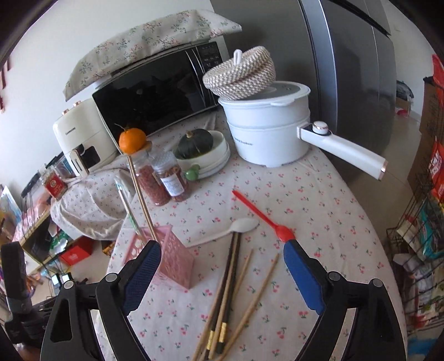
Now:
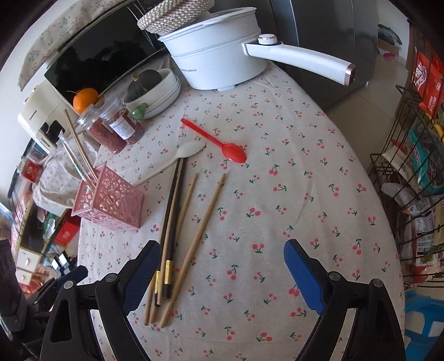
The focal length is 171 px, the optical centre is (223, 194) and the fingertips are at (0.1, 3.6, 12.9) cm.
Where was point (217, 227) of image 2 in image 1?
[270, 297]
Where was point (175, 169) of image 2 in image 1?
[230, 242]
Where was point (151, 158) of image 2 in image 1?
[202, 224]
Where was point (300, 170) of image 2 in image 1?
[338, 253]
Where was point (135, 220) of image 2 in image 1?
[187, 282]
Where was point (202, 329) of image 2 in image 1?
out of view
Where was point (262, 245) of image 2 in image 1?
[306, 312]
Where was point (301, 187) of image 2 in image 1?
[338, 267]
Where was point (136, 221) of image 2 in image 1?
[188, 283]
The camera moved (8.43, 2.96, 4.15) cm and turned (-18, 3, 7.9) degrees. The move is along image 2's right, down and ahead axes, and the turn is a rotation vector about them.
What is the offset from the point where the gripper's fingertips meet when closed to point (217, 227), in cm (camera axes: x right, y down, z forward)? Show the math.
In image 1: (270, 297)
Lens distortion: too large to triangulate
Depth by eye ≈ 22.1 cm
Right of the camera = (x − centre x) × depth ÷ focal length = (217 − 223) × 22.1 ÷ 171 = -0.8 cm
Down from the camera = (y − centre y) × depth ÷ focal length = (227 − 194) × 22.1 ÷ 171 = 4.3 cm
Offset = (right, down, depth) − fingertips = (-0.8, 4.3, 22.1) − (0.1, 3.6, 12.9) = (-0.9, 0.7, 9.2) cm
Would closing now pinch that exact spot? no
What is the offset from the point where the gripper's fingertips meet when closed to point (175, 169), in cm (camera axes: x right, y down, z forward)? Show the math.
In image 1: (230, 242)
Lens distortion: small
With the camera's turn undone = (230, 242) rotated by (18, -3, -7.9) degrees = (224, 186)
Disparity in x = 224 − 175 = 49 px
Pixels from centre = 224 − 223 = 1 px
Depth = (focal length × move right − pixels from centre × move ahead) ÷ disparity = (171 × 8.43 − 1 × 4.15) ÷ 49 = (1441.53 − 4.15) ÷ 49 = 1437.38 ÷ 49 = 29.3 cm
Right of the camera ≈ -8.5 cm
Down from the camera ≈ -4.4 cm
Offset = (right, down, depth) − fingertips = (-8.5, -4.4, 29.3) − (0.1, 3.6, 12.9) = (-8.6, -8.0, 16.4) cm
Would closing now pinch that exact spot? no
